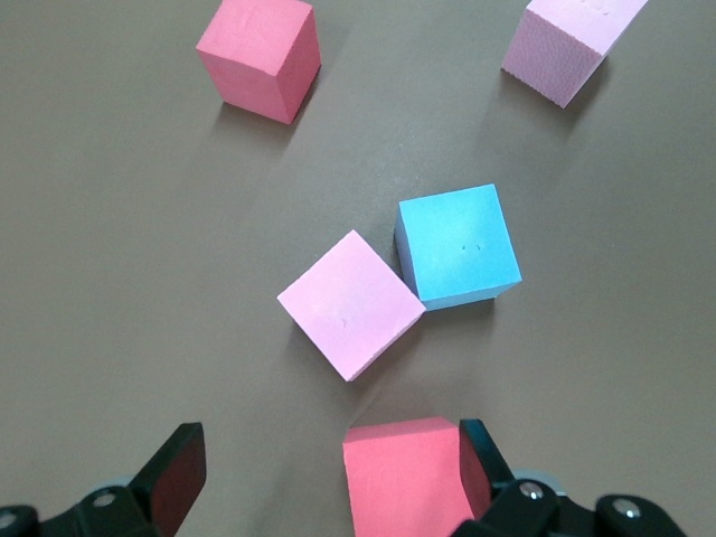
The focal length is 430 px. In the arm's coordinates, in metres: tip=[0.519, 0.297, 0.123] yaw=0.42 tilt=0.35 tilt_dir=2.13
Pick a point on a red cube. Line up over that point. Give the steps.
Red cube: pixel (408, 476)
Where the gripper would land: (353, 402)
Error right in the picture ≈ 0.032 m
Error up in the picture ≈ -0.034 m
Picture right, in the arm's axes = (cos(yaw), sin(yaw)) = (cos(0.42), sin(0.42)) = (0.913, 0.408)
Picture up, in the arm's axes = (-sin(yaw), cos(yaw)) = (-0.408, 0.913)
Move = error right * picture right + error up * picture up = 0.032 * (0.913, 0.408) + (-0.034) * (-0.408, 0.913) = (0.043, -0.018) m
Target = tip + move = (0.519, 0.297) + (0.043, -0.018) = (0.562, 0.279) m
Length of the move = sqrt(0.043^2 + (-0.018)^2) = 0.047 m
Lined up before moving (within 0.02 m)? 0.047 >= 0.02, so no
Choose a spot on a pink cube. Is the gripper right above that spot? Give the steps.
Pink cube: pixel (349, 319)
Where the gripper would land: (353, 402)
Error right in the picture ≈ 0.002 m
Error up in the picture ≈ 0.049 m
Picture right, in the arm's axes = (cos(yaw), sin(yaw)) = (cos(0.42), sin(0.42)) = (0.913, 0.408)
Picture up, in the arm's axes = (-sin(yaw), cos(yaw)) = (-0.408, 0.913)
Move = error right * picture right + error up * picture up = 0.002 * (0.913, 0.408) + 0.049 * (-0.408, 0.913) = (-0.018, 0.046) m
Target = tip + move = (0.519, 0.297) + (-0.018, 0.046) = (0.501, 0.343) m
Length of the move = sqrt((-0.018)^2 + 0.046^2) = 0.049 m
Lined up (within 0.02 m)? 0.049 >= 0.02, so no
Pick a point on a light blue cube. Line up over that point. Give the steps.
Light blue cube: pixel (459, 245)
Where the gripper would land: (353, 402)
Error right in the picture ≈ 0.065 m
Error up in the picture ≈ 0.090 m
Picture right, in the arm's axes = (cos(yaw), sin(yaw)) = (cos(0.42), sin(0.42)) = (0.913, 0.408)
Picture up, in the arm's axes = (-sin(yaw), cos(yaw)) = (-0.408, 0.913)
Move = error right * picture right + error up * picture up = 0.065 * (0.913, 0.408) + 0.090 * (-0.408, 0.913) = (0.023, 0.109) m
Target = tip + move = (0.519, 0.297) + (0.023, 0.109) = (0.542, 0.406) m
Length of the move = sqrt(0.023^2 + 0.109^2) = 0.111 m
Lined up before moving (within 0.02 m)? 0.111 >= 0.02, so no
